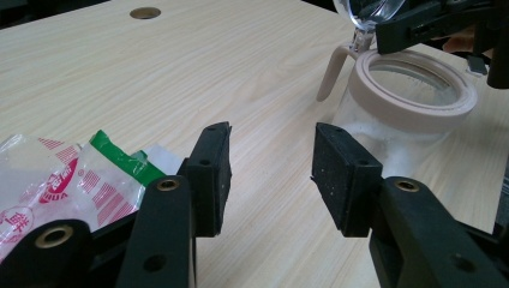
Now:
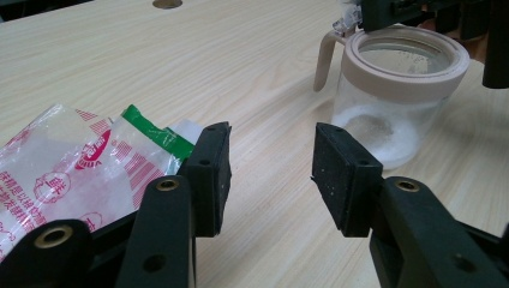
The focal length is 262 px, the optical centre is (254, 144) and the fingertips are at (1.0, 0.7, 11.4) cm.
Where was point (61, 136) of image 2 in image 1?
[24, 166]
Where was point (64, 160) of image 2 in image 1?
[27, 192]
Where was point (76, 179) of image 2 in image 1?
[40, 214]
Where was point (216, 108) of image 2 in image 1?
[196, 124]
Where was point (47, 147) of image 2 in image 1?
[8, 180]
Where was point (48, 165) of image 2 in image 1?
[9, 200]
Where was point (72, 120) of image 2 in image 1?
[35, 150]
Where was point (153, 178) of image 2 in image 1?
[121, 212]
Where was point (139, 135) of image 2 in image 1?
[108, 163]
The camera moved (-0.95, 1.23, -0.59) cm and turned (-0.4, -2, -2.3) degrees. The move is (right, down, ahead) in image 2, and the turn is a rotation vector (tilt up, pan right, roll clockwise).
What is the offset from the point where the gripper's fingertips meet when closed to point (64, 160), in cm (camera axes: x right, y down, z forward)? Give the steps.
In image 1: (27, 192)
Lens distortion: small
With the camera's turn undone = (27, 192) rotated by (0.4, 2, 2.3) degrees = (41, 180)
Disparity in x = 41 - 64 = -23 px
Pixels from centre = 41 - 254 = -213 px
Depth = (focal length × move right - pixels from centre × move ahead) / disparity = (262 × (-0.95) - (-213) × (-0.59)) / (-23) = (-248.9 - 125.67) / (-23) = -374.57 / (-23) = 16.3 cm
Right of the camera ≈ -12.0 cm
Down from the camera ≈ 1.0 cm
From the fingertips = (right, down, depth) - fingertips = (-12.0, 1.0, 16.3) - (1.0, 0.7, 11.4) = (-13.0, 0.3, 4.9) cm
Would closing now pinch that exact spot? no
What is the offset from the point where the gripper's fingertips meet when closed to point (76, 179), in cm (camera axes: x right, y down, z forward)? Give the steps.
In image 1: (40, 214)
Lens distortion: small
With the camera's turn undone = (40, 214) rotated by (0.4, 2, 2.3) degrees = (53, 202)
Disparity in x = 53 - 76 = -23 px
Pixels from centre = 53 - 254 = -201 px
Depth = (focal length × move right - pixels from centre × move ahead) / disparity = (262 × (-0.95) - (-201) × (-0.59)) / (-23) = (-248.9 - 118.59) / (-23) = -367.49 / (-23) = 16.0 cm
Right of the camera = (x - centre x) × depth / focal length = (76 - 254) × 16.0 / 262 = -10.9 cm
Down from the camera = (y - centre y) × depth / focal length = (179 - 144) × 16.0 / 262 = 2.1 cm
From the fingertips = (right, down, depth) - fingertips = (-10.9, 2.1, 16.0) - (1.0, 0.7, 11.4) = (-11.9, 1.4, 4.6) cm
Would closing now pinch that exact spot? no
